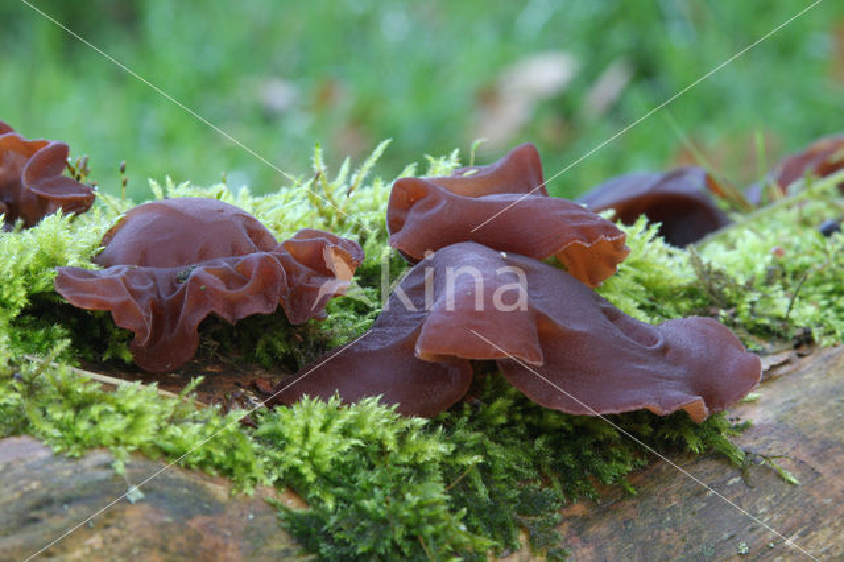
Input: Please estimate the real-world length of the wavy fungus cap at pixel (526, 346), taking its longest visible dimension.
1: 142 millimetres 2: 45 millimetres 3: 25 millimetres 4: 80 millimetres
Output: 4
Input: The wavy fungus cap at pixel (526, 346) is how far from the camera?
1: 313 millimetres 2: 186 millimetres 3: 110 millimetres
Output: 2
